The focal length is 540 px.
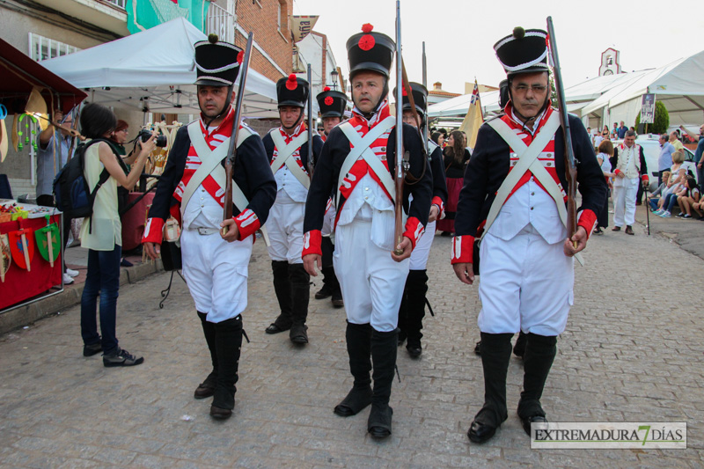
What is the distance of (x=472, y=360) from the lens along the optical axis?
164 inches

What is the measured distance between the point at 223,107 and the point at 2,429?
2307mm

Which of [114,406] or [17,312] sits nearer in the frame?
[114,406]

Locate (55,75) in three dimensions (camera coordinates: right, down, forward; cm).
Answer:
(-320, -172, 577)

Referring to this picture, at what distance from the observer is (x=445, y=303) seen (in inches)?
231

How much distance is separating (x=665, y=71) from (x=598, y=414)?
735 inches

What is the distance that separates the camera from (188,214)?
3305 millimetres

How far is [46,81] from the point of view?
5.89m

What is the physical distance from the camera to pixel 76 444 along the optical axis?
9.67 ft

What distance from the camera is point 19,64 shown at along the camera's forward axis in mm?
5465

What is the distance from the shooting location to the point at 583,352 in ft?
14.2

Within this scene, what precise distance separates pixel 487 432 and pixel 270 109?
8.91 m

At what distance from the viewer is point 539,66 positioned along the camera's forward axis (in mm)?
2891

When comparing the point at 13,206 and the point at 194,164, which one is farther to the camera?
the point at 13,206

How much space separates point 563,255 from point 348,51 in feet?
5.65

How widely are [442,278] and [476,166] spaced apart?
4155 millimetres

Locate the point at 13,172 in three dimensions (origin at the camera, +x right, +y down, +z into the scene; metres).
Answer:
(-6.22, -1.15, 9.84)

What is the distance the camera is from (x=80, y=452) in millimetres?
2867

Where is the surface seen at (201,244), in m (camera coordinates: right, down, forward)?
(-0.92, 0.06, 3.28)

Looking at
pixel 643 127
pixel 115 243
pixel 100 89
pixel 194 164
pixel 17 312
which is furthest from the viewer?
pixel 643 127

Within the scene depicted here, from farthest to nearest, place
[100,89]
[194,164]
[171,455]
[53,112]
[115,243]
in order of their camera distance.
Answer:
[100,89]
[53,112]
[115,243]
[194,164]
[171,455]

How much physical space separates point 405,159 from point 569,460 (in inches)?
71.0

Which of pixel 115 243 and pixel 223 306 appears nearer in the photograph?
pixel 223 306
